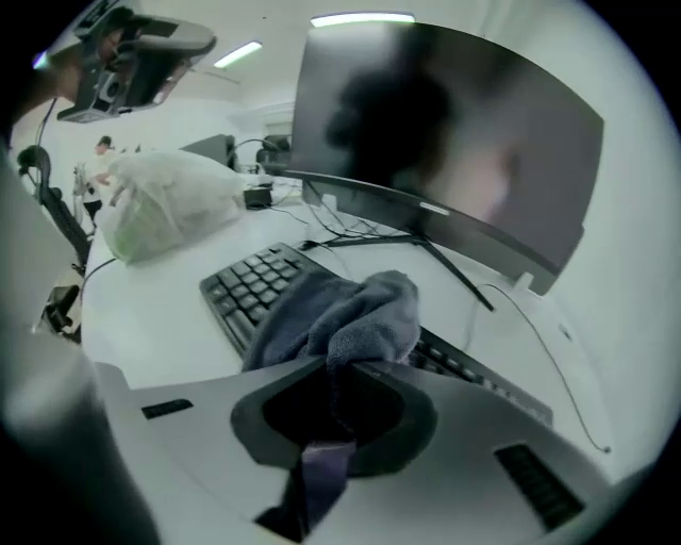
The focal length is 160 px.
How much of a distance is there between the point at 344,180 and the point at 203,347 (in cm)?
32.8

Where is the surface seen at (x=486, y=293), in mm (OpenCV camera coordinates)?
(295, 39, 256)

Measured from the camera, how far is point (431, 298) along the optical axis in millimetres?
223

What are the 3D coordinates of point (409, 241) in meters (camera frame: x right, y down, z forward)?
(0.153, -0.073, 0.339)

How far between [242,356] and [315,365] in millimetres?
79

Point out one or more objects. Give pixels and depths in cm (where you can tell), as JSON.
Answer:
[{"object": "white plastic bag", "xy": [169, 211]}, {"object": "cloth", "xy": [343, 312]}, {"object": "dark curved monitor", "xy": [458, 138]}, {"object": "keyboard", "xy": [246, 280], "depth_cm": 16.8}]

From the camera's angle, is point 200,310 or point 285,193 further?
point 285,193

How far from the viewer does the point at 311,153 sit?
0.903ft

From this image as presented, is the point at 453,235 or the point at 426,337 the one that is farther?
the point at 453,235

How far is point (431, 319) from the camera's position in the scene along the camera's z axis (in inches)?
7.54

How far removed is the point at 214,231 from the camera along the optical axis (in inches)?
11.19

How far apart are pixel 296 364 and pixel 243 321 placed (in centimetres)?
8.0

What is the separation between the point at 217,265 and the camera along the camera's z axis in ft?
0.681

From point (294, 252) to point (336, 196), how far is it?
274 millimetres

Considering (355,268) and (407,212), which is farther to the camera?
(407,212)

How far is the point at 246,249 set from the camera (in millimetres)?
250

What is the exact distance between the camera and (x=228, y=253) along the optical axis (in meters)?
0.234

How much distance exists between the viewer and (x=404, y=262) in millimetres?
290
